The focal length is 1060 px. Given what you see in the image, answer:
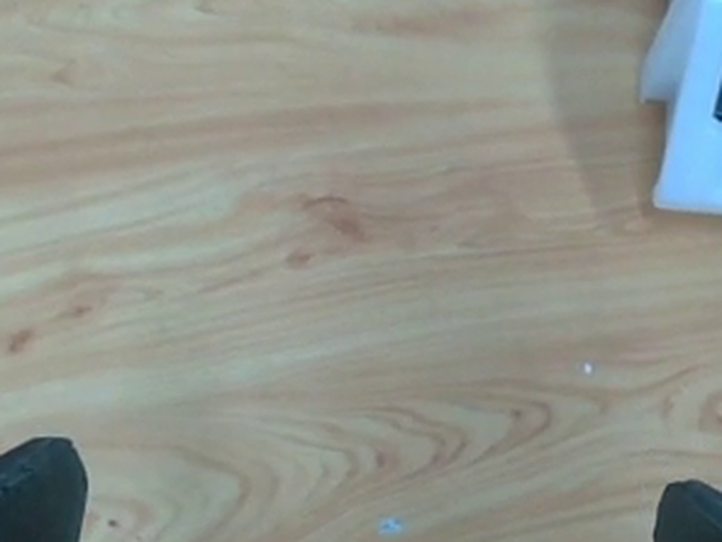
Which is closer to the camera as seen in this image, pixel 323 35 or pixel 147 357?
pixel 147 357

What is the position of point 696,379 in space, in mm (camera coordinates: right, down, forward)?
(109, 36, 343)

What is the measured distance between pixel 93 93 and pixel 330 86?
3.31 inches

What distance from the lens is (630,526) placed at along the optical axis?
324 millimetres

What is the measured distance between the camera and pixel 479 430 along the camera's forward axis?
1.100 feet

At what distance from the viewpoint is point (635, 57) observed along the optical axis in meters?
0.388

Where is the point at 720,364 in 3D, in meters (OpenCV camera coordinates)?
(0.118, 0.031, 0.344)

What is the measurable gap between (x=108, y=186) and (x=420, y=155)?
10.8 cm

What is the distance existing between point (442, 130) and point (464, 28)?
0.043 metres

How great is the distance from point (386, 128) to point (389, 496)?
5.12 inches

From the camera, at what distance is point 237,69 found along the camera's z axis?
0.384m

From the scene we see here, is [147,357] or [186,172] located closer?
[147,357]

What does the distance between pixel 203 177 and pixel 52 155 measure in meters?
0.054

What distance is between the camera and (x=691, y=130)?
32.3 centimetres

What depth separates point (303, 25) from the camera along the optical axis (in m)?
0.392

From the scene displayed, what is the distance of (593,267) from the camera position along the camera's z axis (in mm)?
357

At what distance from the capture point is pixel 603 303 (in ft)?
1.155

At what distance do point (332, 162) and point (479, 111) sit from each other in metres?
0.055

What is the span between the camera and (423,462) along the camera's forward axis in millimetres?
331

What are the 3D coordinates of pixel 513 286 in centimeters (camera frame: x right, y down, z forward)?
(5.1, 0.6, 35.4)
